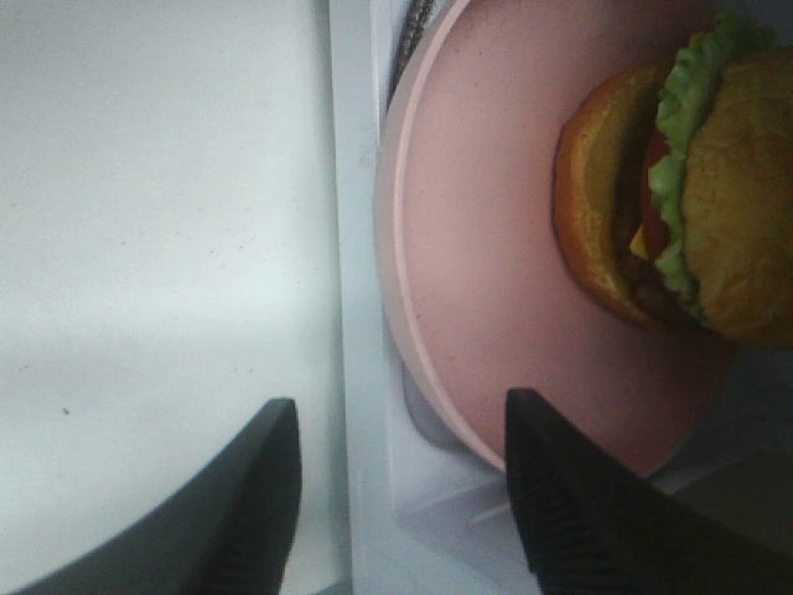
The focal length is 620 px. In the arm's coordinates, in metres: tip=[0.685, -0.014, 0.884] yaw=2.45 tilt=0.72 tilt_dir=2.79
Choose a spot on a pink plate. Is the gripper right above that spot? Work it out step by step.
Pink plate: at (497, 285)
Spot straight below the gripper: (165, 327)
Offset right in the picture ≈ 0.099 m
Offset up in the picture ≈ 0.013 m
Picture right, in the arm's axes = (cos(yaw), sin(yaw)) = (cos(2.45), sin(2.45)) = (-0.770, 0.638)
Picture up, in the arm's axes = (-sin(yaw), cos(yaw)) = (-0.638, -0.770)
Move = offset right × picture right + offset up × picture up = 0.099 × (-0.770, 0.638) + 0.013 × (-0.638, -0.770) = (-0.085, 0.053) m
New position = tip + move = (0.685, -0.014) + (-0.085, 0.053) = (0.600, 0.039) m
Distance to move = √((-0.085)² + 0.053²) = 0.100 m
Lined up (within 0.02 m)? 0.100 ≥ 0.02, so no
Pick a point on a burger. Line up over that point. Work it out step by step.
Burger: at (706, 197)
Spot straight below the gripper: (165, 327)
Offset right in the picture ≈ 0.117 m
Offset up in the picture ≈ 0.045 m
Picture right, in the arm's axes = (cos(yaw), sin(yaw)) = (cos(2.45), sin(2.45)) = (-0.770, 0.638)
Picture up, in the arm's axes = (-sin(yaw), cos(yaw)) = (-0.638, -0.770)
Move = offset right × picture right + offset up × picture up = 0.117 × (-0.770, 0.638) + 0.045 × (-0.638, -0.770) = (-0.119, 0.040) m
New position = tip + move = (0.685, -0.014) + (-0.119, 0.040) = (0.566, 0.026) m
Distance to move = √((-0.119)² + 0.040²) = 0.126 m
Lined up to begin with (within 0.02 m)? 0.126 ≥ 0.02, so no
